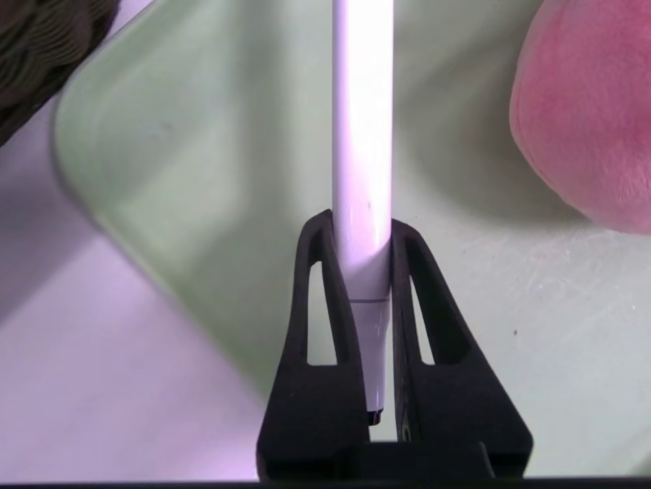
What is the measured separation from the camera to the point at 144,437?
0.571 feet

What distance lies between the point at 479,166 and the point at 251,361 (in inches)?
4.69

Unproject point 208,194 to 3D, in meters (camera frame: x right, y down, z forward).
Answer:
(-0.045, -0.019, 0.169)

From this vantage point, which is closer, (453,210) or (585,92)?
(585,92)

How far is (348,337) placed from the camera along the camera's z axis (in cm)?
9.7

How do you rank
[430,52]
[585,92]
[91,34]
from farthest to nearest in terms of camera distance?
1. [430,52]
2. [91,34]
3. [585,92]

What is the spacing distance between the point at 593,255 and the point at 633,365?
0.050 m

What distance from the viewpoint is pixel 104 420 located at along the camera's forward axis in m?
0.173

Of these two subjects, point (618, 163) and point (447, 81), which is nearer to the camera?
point (618, 163)

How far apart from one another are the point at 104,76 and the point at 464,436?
0.169 metres

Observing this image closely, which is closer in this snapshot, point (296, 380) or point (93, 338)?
point (296, 380)

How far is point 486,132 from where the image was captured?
0.565 feet

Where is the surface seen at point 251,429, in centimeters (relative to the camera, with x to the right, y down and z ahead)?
(-3.0, 7.4, 17.5)

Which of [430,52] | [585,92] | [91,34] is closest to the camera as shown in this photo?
[585,92]

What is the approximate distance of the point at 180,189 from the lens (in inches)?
6.65

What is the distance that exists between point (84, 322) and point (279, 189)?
0.093m

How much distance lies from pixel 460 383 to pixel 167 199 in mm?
130

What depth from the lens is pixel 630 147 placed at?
10.5 centimetres

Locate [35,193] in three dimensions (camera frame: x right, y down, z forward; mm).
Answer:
(-112, -20, 169)

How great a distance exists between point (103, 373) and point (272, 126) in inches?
4.64

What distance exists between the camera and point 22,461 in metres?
0.173

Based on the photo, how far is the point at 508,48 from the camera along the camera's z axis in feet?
0.561

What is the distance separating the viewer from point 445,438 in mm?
73
